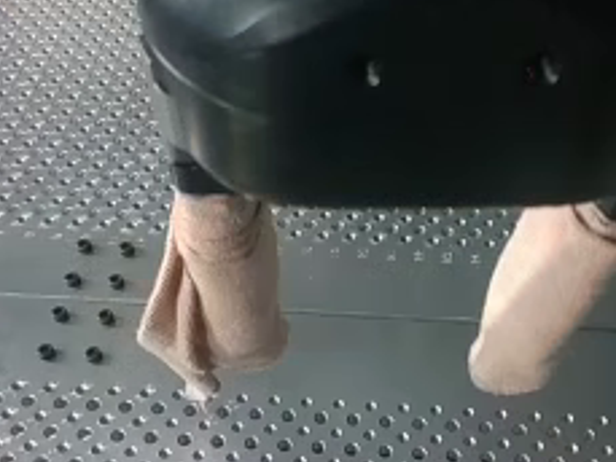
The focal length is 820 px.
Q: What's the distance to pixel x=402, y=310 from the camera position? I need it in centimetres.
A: Close to 55.1 cm.
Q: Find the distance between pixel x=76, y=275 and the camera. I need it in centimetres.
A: Close to 57.5 cm.
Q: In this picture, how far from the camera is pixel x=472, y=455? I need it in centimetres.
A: The camera is 47.7 cm from pixel x=472, y=455.
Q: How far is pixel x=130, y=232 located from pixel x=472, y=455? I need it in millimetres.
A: That's roughly 293 mm.
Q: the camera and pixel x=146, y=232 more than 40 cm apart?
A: yes
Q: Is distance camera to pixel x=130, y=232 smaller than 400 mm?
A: no
